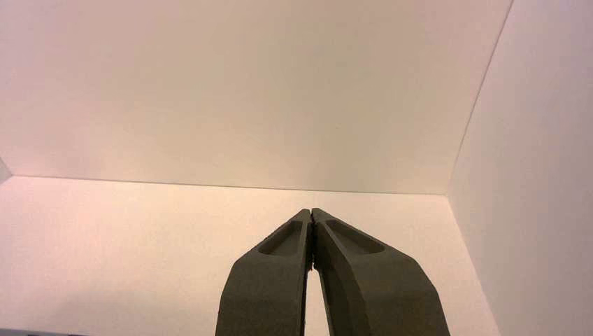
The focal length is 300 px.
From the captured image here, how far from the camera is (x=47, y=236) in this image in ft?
1.80

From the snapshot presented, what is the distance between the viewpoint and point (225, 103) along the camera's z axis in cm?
51.0

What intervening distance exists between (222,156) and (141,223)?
199mm

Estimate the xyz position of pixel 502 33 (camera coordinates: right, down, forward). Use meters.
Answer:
(0.298, -0.194, 0.422)

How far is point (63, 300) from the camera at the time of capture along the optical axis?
45.1 centimetres

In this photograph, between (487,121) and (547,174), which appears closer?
(547,174)

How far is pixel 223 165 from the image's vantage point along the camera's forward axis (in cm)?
59.7

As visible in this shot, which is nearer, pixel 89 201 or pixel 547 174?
pixel 547 174

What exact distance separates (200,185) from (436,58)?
0.50 meters

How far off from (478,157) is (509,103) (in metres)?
0.10

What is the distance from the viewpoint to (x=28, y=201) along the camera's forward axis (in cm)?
62.3

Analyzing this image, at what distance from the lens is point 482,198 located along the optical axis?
19.28 inches

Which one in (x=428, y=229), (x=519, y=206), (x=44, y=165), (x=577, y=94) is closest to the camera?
(x=577, y=94)

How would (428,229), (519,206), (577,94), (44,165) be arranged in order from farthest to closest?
(44,165) → (428,229) → (519,206) → (577,94)

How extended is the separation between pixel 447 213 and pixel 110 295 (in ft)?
1.96

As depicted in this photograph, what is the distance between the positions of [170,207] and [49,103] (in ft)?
0.95

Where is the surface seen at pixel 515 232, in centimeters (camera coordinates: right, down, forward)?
(31.3, 9.1, 41.7)

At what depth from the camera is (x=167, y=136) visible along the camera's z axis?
56.6 cm

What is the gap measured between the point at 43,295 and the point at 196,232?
0.798 feet

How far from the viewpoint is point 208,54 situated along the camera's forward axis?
1.494 ft

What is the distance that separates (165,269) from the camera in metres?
0.49

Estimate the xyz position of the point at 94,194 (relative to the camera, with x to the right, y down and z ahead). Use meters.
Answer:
(-0.429, 0.056, 0.632)

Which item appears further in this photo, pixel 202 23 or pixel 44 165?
pixel 44 165
